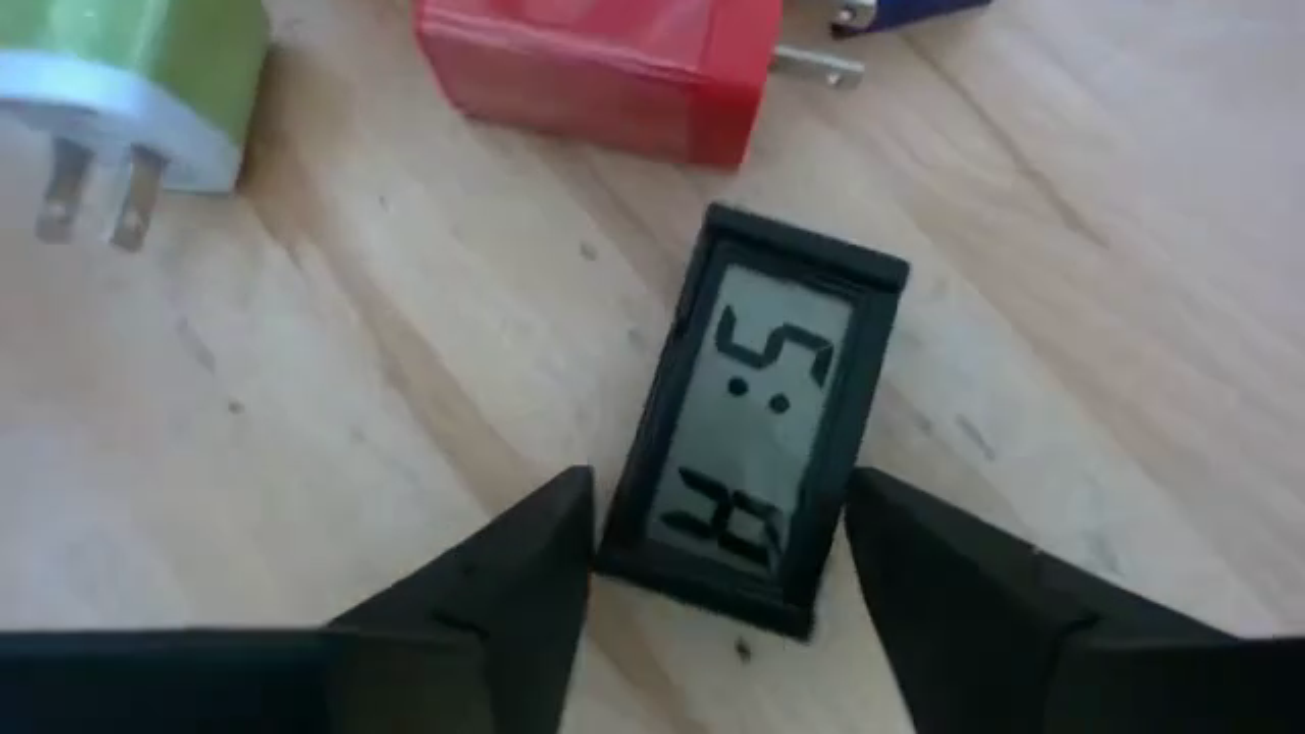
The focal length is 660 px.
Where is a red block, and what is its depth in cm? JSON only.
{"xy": [602, 72], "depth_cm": 10.1}
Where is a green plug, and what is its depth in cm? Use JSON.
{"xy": [123, 84], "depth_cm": 9.7}
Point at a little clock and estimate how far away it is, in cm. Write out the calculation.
Location: (749, 416)
Endpoints: (699, 605), (812, 232)
Size in pixels = √((812 − 699)² + (605 − 232)²) = 390 px
True size ≈ 5.9 cm
Distance = focal length × true size ÷ size in pixels = 660 × 5.9 ÷ 390 = 10.0 cm
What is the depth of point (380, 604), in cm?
6.2
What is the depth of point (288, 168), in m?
0.13
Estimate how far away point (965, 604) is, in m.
0.07
